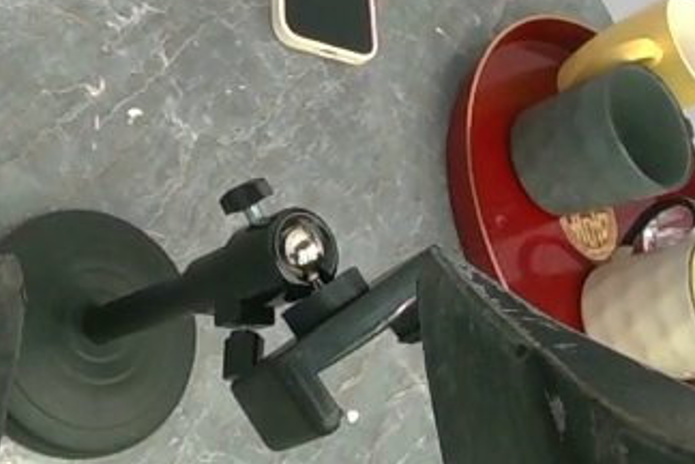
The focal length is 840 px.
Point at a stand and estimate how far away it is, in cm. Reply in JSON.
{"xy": [110, 334], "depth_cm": 36.1}
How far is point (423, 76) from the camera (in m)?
0.582
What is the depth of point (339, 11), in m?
0.539
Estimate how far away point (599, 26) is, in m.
0.730
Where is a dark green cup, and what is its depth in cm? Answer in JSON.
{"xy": [605, 145], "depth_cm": 52.7}
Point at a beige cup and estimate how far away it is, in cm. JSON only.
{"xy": [681, 310], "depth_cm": 51.9}
